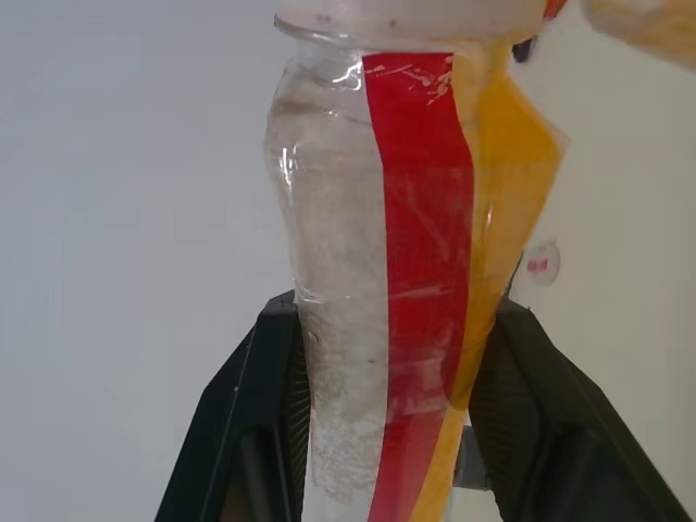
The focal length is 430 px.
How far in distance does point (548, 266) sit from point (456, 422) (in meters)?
0.36

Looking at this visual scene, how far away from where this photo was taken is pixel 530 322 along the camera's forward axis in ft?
0.23

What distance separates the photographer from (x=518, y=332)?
0.224 ft

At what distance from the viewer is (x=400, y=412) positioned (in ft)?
0.28

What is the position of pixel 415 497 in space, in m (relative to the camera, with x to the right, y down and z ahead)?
(0.016, 0.056, 0.102)

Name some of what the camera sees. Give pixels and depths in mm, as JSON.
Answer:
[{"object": "red-and-white label", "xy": [420, 272], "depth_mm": 67}]

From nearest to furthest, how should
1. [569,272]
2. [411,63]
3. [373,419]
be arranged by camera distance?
[411,63]
[373,419]
[569,272]

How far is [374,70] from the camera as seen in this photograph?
64 mm

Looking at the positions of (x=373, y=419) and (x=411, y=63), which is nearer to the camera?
(x=411, y=63)

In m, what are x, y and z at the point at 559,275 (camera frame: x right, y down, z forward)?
(0.187, 0.012, 0.382)

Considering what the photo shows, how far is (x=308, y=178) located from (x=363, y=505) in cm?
7.8

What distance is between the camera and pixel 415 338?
7.3 centimetres

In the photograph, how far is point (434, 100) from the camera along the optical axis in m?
0.06

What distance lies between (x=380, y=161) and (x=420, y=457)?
6.6cm

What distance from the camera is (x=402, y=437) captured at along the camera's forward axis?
8.8cm

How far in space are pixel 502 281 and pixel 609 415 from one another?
2.6cm

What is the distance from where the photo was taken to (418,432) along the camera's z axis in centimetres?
8.7
